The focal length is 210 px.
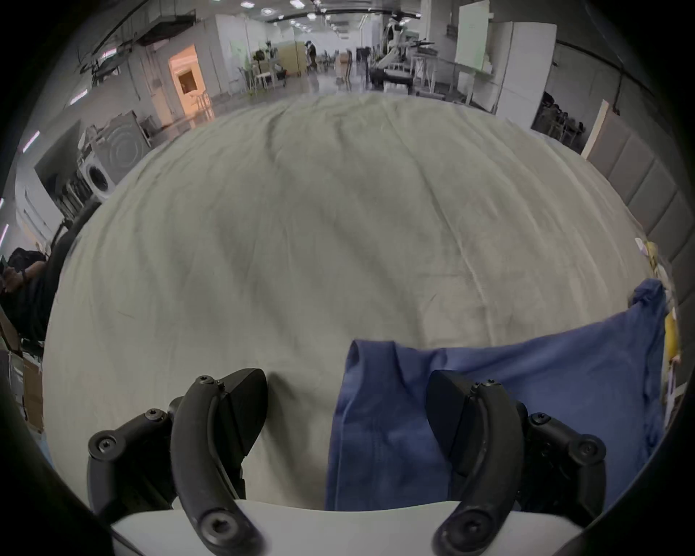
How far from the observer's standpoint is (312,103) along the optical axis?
1.138ft

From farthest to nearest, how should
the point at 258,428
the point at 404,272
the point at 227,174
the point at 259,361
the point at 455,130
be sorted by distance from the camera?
the point at 455,130 > the point at 227,174 > the point at 404,272 > the point at 259,361 > the point at 258,428

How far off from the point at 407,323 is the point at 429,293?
23 millimetres

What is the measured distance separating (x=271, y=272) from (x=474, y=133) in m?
0.39

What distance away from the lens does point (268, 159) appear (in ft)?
0.66

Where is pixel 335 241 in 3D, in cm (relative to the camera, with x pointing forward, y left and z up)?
(13.4, 0.8, 2.5)

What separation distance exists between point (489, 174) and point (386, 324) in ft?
0.72

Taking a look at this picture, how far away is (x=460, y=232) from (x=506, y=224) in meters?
0.06

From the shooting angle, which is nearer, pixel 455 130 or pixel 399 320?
pixel 399 320

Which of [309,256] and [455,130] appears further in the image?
[455,130]

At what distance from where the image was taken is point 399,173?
17.4 centimetres

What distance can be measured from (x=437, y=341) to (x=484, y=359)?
3.2cm

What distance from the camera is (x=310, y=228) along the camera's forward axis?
141mm

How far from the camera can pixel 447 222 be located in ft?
0.46

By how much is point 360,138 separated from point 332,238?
0.17m

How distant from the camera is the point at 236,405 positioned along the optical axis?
65mm

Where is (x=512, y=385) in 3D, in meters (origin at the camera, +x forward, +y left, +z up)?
(0.086, -0.098, -0.064)

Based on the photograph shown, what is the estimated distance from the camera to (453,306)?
0.353 feet

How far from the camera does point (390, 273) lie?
12.0 cm

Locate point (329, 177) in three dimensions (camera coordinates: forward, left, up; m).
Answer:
(0.173, 0.017, 0.093)

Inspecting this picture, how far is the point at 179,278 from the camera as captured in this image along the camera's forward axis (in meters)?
0.13

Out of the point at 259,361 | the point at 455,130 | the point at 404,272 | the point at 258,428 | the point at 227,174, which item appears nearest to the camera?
the point at 258,428

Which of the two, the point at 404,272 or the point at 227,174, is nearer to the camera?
the point at 404,272
